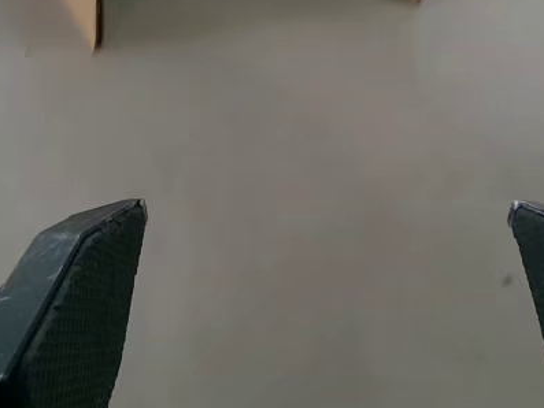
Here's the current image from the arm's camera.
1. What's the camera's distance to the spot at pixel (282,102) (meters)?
0.156 meters
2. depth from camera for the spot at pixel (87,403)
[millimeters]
73 millimeters
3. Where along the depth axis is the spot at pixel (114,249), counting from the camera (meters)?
0.085 meters
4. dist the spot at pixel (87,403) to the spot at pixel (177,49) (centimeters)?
11.1 centimeters
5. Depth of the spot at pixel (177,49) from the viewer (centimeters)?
15.7 centimeters
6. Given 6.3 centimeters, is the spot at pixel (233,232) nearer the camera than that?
No
